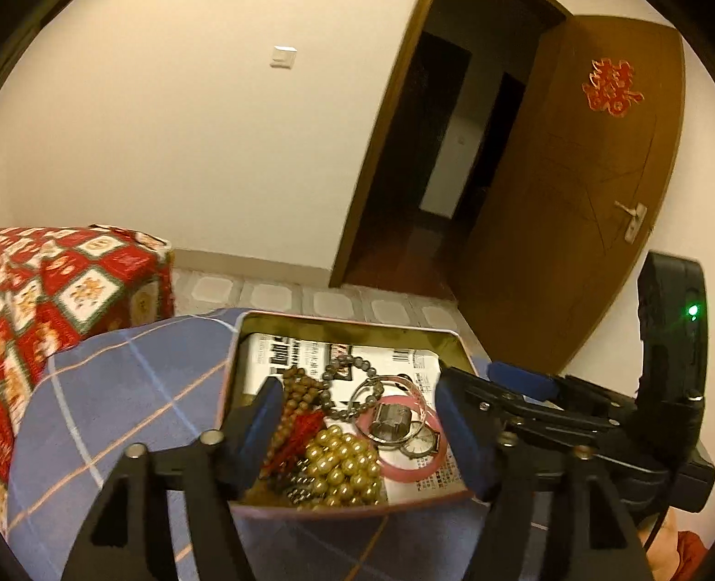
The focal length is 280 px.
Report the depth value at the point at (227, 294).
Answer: 1.205 m, roughly.
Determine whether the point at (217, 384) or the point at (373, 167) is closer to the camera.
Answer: The point at (217, 384), by the look of it.
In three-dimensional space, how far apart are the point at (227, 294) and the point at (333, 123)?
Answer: Somewhere around 0.880 m.
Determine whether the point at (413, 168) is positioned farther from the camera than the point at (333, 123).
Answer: yes
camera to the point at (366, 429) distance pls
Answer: Maybe 0.192 m.
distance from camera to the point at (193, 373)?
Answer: The depth is 0.197 m.
